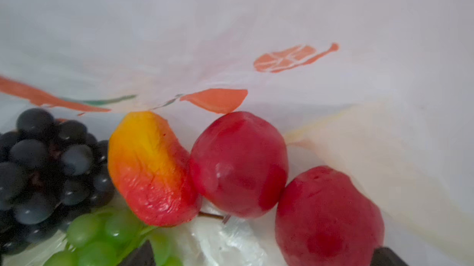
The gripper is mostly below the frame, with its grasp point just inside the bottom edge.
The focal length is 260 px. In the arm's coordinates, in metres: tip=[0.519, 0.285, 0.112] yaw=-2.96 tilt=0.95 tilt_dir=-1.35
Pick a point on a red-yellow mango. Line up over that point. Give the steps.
Red-yellow mango: at (150, 170)
Going straight down, the gripper lands at: (271, 263)
Offset right in the picture: about -0.071 m
Offset up in the picture: about 0.046 m
Picture right, in the arm's axes = (cos(yaw), sin(yaw)) = (cos(-2.96), sin(-2.96)) = (-0.984, -0.181)
Picture up, in the arm's axes = (-sin(yaw), cos(yaw)) = (0.181, -0.984)
Move = offset right * picture right + offset up * picture up = -0.071 * (-0.984, -0.181) + 0.046 * (0.181, -0.984) = (0.078, -0.032) m
Goal = tip + move = (0.519, 0.285) + (0.078, -0.032) = (0.597, 0.253) m
Distance to move = sqrt(0.078^2 + (-0.032)^2) = 0.084 m
Lined up before moving (within 0.02 m)? 0.084 >= 0.02, so no
